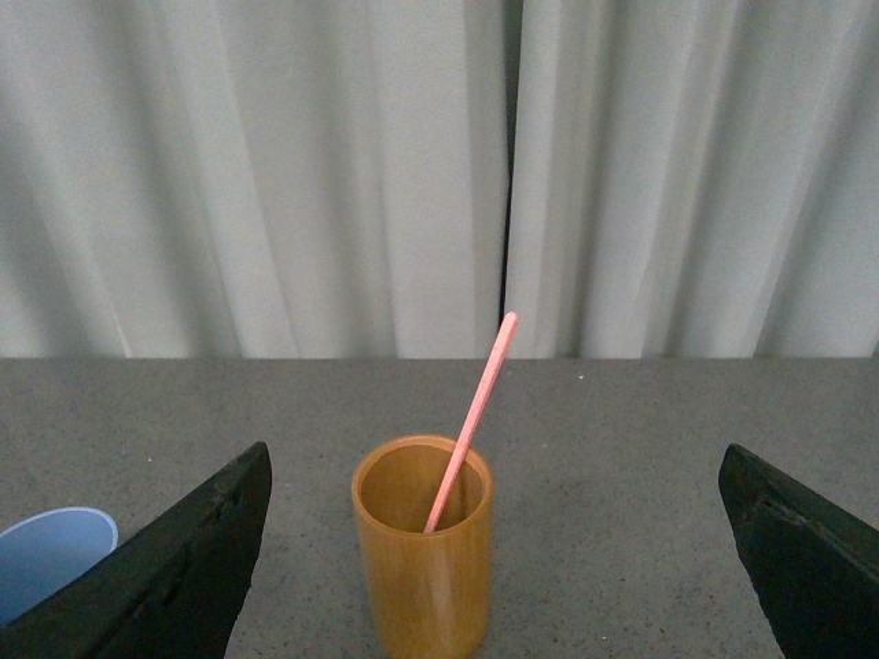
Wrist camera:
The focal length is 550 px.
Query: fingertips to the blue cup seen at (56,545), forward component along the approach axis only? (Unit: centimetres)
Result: 13.9 cm.
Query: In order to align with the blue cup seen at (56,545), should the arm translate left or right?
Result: Left.
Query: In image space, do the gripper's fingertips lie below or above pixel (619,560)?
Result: Above.
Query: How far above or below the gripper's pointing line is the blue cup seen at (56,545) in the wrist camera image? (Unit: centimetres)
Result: 19.8 cm down.
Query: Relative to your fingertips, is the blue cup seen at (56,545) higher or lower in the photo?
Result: Lower.
